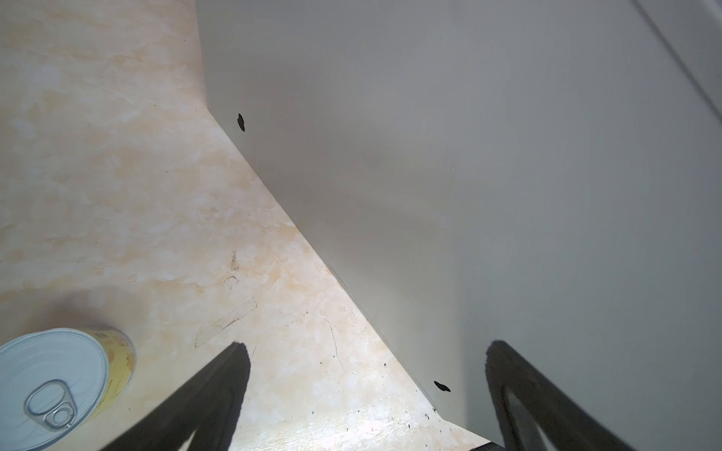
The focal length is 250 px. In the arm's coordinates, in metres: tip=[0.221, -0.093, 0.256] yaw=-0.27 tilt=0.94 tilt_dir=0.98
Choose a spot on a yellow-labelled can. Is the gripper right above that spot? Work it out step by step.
Yellow-labelled can: at (113, 359)
Going straight down, the gripper lands at: (279, 341)
Gap right in the picture ≈ -0.135 m
Gap up in the picture ≈ -0.008 m
Picture right, in the arm's axes = (cos(yaw), sin(yaw)) = (cos(-0.27), sin(-0.27)) = (0.964, -0.267)
Picture up, in the arm's axes = (-sin(yaw), cos(yaw)) = (0.267, 0.964)
Move = gap right × picture right + gap up × picture up = -0.135 × (0.964, -0.267) + (-0.008) × (0.267, 0.964) = (-0.132, 0.028) m
Target = tip + move = (0.221, -0.093) + (-0.132, 0.028) = (0.089, -0.065) m
Length of the move = √((-0.132)² + 0.028²) = 0.135 m
Lined up (within 0.02 m)? 0.135 ≥ 0.02, so no
